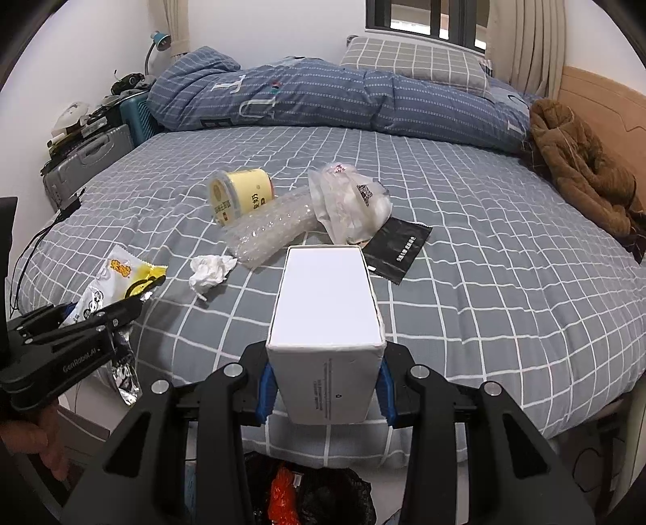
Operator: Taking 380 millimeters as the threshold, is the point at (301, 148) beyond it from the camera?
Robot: yes
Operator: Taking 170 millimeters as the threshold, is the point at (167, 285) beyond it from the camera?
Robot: yes
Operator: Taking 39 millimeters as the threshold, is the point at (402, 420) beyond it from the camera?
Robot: yes
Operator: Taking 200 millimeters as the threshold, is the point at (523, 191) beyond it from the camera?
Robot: yes
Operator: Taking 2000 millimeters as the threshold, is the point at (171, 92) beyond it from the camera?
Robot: no
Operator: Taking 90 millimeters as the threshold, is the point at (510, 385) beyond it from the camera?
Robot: yes
